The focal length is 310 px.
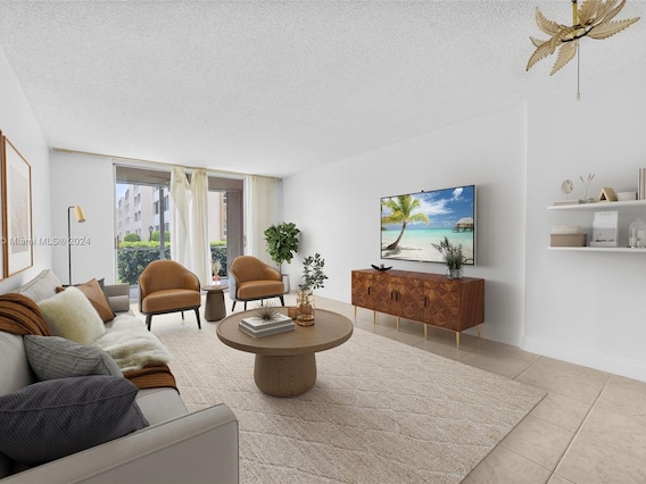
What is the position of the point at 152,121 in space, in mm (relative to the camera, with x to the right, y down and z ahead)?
(-1934, -1373, 3424)

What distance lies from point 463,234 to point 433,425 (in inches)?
90.5

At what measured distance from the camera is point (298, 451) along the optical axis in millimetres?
1711

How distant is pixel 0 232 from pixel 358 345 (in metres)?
3.00

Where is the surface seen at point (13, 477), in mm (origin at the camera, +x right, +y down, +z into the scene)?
(-722, 549, 687)

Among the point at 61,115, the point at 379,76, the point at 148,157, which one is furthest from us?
the point at 148,157

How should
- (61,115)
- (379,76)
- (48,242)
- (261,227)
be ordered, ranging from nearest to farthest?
(379,76) < (61,115) < (48,242) < (261,227)

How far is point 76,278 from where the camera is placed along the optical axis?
183 inches

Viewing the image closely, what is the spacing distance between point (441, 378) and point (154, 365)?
84.8 inches

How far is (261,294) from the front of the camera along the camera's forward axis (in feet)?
14.7

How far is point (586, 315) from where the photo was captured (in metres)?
2.91

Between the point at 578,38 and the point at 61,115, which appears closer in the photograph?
the point at 578,38

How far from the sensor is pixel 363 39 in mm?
2161

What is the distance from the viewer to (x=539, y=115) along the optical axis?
3.15 meters

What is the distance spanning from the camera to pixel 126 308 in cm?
301

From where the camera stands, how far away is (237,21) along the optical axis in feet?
6.34

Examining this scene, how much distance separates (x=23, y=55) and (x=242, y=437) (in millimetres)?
3060

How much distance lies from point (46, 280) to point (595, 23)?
12.9 ft

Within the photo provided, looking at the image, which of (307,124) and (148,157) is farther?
(148,157)

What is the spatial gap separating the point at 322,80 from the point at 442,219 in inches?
86.3

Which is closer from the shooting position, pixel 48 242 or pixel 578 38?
pixel 578 38

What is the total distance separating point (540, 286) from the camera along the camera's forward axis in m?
3.18

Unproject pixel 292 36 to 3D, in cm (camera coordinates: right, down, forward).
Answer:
(-21, -140, 210)
